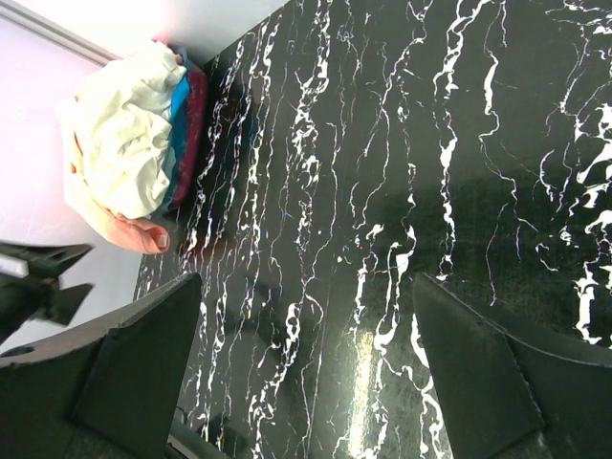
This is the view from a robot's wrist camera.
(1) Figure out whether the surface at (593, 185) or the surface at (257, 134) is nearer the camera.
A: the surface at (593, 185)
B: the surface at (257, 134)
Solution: A
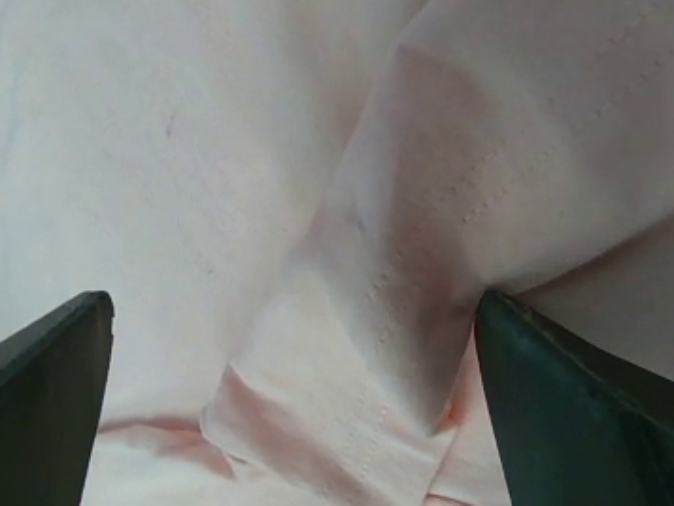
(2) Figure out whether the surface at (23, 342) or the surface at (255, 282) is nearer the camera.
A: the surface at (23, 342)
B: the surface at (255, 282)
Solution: A
